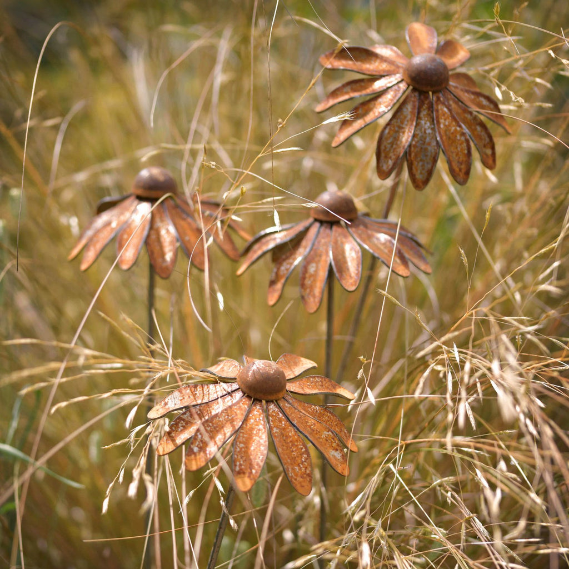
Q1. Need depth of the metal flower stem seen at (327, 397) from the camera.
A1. around 70.0 cm

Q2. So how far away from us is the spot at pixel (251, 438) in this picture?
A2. around 51.7 cm

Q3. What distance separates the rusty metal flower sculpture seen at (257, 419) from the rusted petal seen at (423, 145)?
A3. around 21.9 cm

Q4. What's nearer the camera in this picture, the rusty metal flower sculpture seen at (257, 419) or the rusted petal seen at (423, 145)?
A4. the rusty metal flower sculpture

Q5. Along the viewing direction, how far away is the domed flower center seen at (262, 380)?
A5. around 53.3 cm

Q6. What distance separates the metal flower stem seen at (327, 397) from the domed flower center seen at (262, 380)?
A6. around 17.5 cm

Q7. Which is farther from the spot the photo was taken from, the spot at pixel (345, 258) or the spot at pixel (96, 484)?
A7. the spot at pixel (96, 484)

